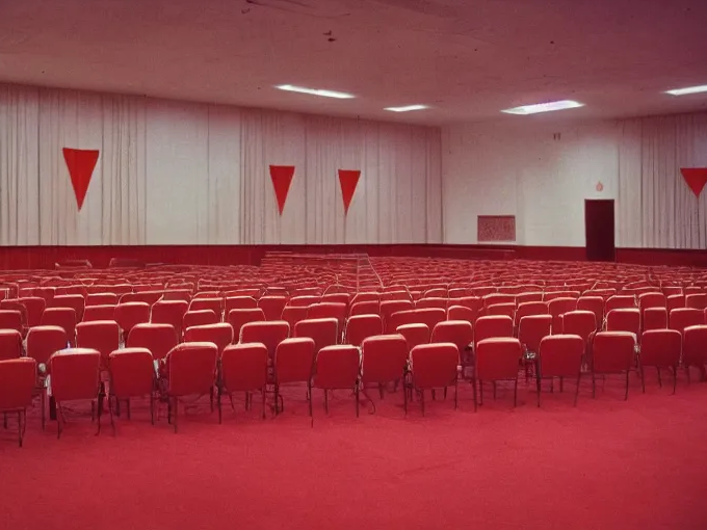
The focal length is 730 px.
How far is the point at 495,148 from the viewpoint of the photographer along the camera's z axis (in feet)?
95.6

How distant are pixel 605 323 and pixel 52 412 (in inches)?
239

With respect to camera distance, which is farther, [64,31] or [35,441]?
[64,31]

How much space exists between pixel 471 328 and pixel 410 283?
19.8ft

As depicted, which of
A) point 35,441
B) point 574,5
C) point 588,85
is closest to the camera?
point 35,441

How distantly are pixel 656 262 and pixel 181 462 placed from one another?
24275mm

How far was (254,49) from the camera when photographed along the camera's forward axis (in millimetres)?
16030

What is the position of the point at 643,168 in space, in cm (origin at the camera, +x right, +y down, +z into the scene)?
(1020, -339, 2644)

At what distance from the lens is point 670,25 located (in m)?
14.0

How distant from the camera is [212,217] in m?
24.4

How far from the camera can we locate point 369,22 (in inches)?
544

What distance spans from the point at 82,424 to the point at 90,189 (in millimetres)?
17393

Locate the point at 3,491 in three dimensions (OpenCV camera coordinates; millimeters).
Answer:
(-2058, 1331, 4203)

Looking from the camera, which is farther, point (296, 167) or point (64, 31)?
point (296, 167)

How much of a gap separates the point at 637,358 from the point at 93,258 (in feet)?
59.1

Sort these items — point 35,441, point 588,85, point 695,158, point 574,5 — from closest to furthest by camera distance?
point 35,441 < point 574,5 < point 588,85 < point 695,158

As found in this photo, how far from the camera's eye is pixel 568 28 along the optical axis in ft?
46.7

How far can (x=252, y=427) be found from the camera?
18.9ft

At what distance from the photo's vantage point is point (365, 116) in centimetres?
2728

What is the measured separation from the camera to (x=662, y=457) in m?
5.07

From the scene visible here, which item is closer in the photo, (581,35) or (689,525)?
(689,525)

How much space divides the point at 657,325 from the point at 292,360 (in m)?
4.65

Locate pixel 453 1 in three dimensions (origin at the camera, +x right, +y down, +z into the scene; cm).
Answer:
(169, -447, 1252)
